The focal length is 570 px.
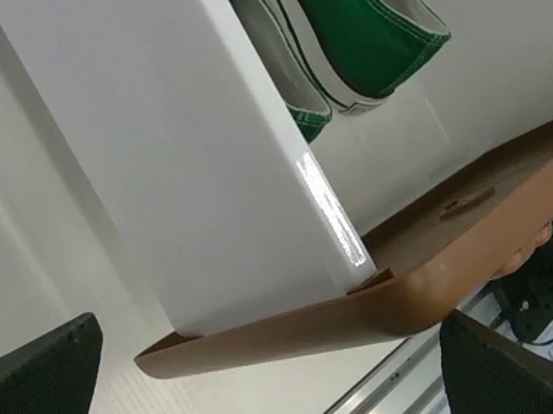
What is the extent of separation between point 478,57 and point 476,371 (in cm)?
32.0

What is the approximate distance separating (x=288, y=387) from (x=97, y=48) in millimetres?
287

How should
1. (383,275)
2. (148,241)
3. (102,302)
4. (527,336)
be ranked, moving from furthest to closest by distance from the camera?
(527,336), (102,302), (148,241), (383,275)

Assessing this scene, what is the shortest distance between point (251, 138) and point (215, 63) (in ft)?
0.07

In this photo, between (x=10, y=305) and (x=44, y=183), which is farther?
(x=44, y=183)

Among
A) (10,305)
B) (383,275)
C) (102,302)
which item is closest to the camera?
(383,275)

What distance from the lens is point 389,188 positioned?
1.256 feet

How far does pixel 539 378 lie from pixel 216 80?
0.315ft

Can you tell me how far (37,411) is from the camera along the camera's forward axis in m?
0.11

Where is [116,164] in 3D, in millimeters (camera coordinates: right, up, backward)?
(-56, 14, -199)

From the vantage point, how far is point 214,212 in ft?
0.55

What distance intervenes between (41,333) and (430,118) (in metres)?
0.30

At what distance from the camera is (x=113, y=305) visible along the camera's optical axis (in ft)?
1.14

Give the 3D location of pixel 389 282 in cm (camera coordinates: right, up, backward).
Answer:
(2.4, -1.6, -12.3)

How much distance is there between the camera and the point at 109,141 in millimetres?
196

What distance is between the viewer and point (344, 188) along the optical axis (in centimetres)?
36.2

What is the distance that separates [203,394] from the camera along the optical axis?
1.182ft

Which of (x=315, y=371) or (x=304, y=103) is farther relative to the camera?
(x=315, y=371)

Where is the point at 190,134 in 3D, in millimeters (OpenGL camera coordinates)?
(-24, 20, -158)

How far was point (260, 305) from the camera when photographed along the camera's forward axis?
167 mm

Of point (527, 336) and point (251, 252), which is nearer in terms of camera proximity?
point (251, 252)

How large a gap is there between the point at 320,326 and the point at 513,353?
1.91 inches

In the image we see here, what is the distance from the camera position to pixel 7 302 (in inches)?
12.52
